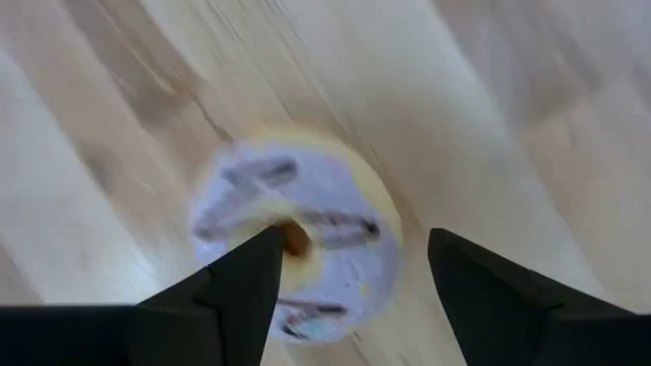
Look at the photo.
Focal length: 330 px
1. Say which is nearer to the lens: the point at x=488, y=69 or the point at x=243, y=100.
the point at x=488, y=69
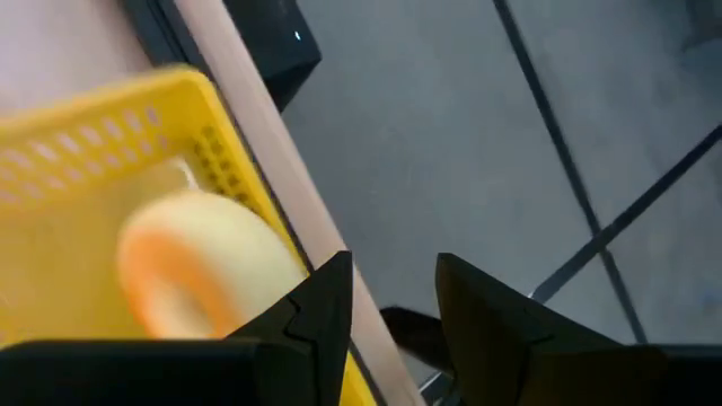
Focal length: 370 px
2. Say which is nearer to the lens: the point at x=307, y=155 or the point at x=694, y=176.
the point at x=307, y=155
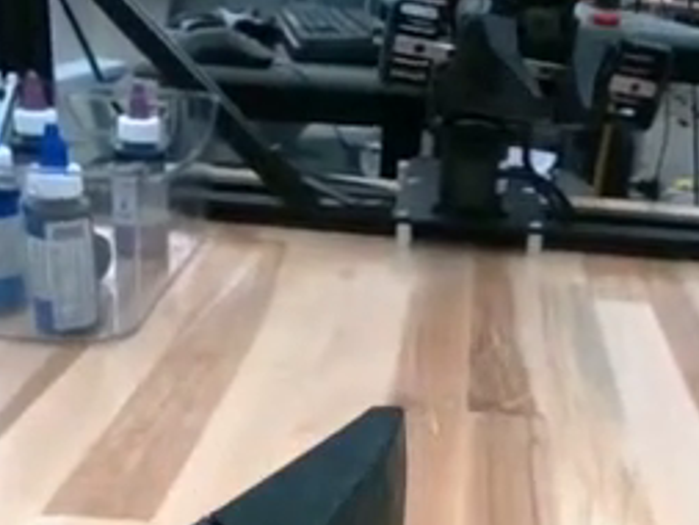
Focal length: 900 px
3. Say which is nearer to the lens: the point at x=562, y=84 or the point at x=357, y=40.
the point at x=562, y=84
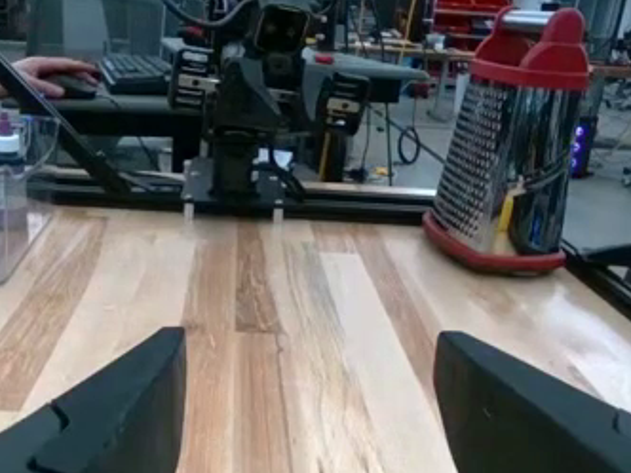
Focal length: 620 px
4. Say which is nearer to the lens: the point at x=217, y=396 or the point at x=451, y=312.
the point at x=217, y=396
